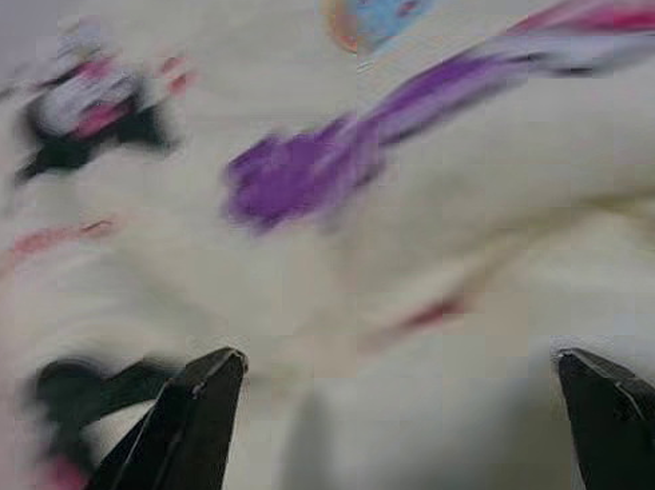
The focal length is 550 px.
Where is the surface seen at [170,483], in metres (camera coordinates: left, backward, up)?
(0.022, -0.075, -0.033)

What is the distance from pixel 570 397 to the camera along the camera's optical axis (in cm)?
10.5

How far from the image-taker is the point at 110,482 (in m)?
0.07

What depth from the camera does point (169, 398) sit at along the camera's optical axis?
8.7 centimetres

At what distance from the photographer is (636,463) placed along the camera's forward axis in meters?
0.08

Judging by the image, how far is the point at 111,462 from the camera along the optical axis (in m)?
0.08

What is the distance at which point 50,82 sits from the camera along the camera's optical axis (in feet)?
2.26

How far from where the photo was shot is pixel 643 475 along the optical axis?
7.6 centimetres

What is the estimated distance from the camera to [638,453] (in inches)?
3.08

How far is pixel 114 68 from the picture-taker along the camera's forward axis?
2.161 feet

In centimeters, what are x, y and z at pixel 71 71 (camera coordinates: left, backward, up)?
(30.6, -68.4, 20.8)
